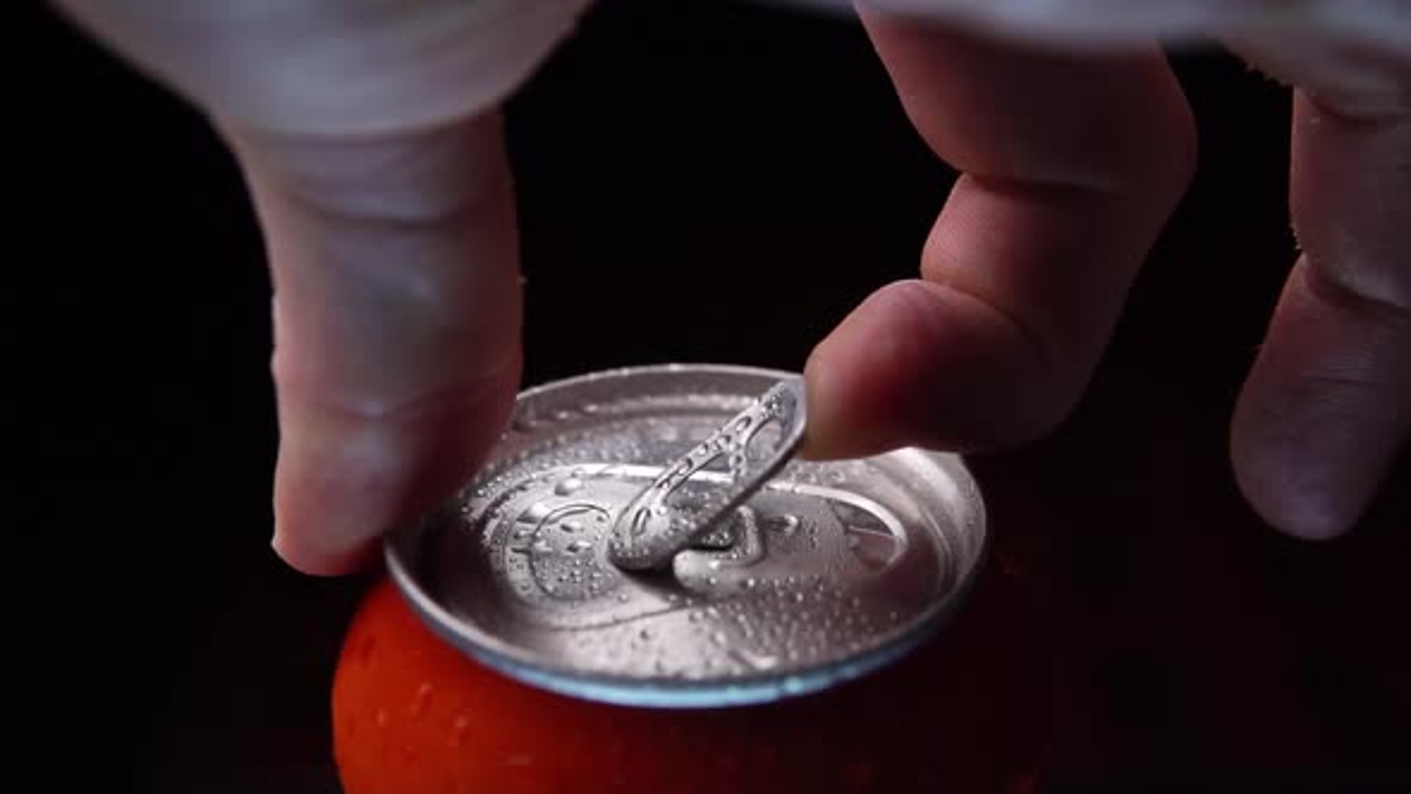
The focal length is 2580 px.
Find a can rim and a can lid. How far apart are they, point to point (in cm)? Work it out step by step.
Can rim: at (680, 689), depth ≈ 21.8 cm
Can lid: at (711, 572), depth ≈ 23.9 cm
Difference in the image plane ≈ 0.9 cm
Depth difference = 23.9 - 21.8 = 2.1 cm
Distance = √(difference in the image plane² + depth difference²) = √(0.9² + 2.1²) = 2.3 cm
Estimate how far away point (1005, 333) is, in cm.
23.7
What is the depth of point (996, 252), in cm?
24.5
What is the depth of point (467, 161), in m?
0.209
